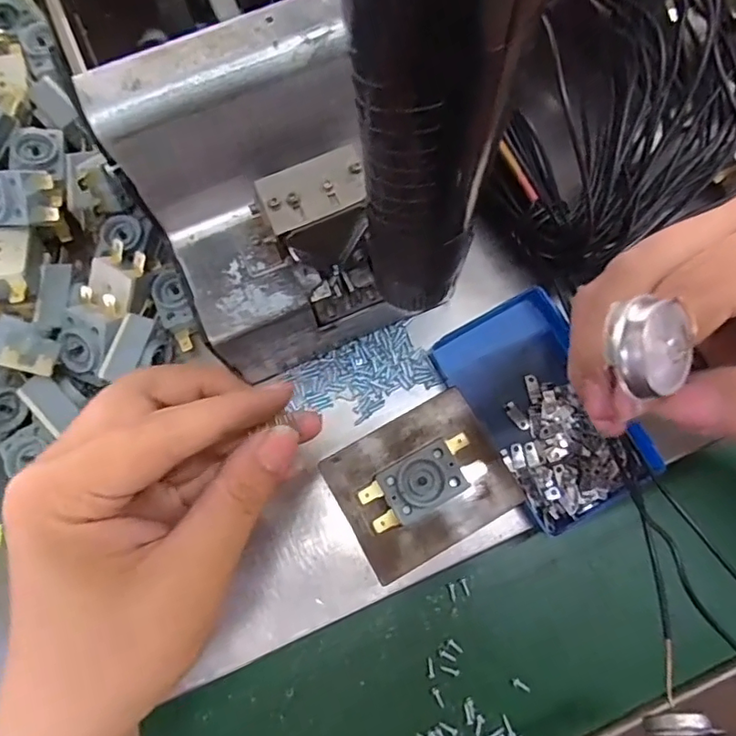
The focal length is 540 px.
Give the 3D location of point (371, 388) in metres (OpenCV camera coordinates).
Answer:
(0.002, 0.011, 0.293)

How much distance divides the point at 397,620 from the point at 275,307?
0.18 metres

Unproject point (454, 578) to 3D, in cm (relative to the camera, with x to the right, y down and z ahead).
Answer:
(4.7, 11.3, 29.0)

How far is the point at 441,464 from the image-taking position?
0.25m

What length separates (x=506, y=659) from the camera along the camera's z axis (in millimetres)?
281

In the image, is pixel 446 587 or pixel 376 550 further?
pixel 446 587

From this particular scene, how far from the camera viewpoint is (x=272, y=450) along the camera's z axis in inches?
7.41

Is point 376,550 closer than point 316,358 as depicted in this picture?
Yes

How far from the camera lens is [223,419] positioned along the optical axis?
6.99 inches

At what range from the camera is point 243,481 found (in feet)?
0.60

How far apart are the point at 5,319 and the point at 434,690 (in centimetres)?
28.0

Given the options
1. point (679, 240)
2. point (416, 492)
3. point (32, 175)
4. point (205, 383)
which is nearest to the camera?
point (679, 240)

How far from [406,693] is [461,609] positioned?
0.162 feet

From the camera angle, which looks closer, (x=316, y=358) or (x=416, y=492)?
(x=416, y=492)

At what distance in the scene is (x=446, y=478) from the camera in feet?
0.81

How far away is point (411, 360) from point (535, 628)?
0.15 meters

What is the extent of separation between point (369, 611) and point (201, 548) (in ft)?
0.47

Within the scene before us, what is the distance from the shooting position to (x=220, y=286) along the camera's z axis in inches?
8.94

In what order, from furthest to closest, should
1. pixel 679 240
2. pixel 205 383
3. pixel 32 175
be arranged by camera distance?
pixel 32 175 > pixel 205 383 > pixel 679 240

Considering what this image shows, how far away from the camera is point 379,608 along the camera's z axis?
29.0 cm

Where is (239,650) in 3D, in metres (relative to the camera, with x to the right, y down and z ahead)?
(-0.063, 0.139, 0.266)

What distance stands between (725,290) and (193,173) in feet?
0.65

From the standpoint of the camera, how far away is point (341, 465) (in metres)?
0.26
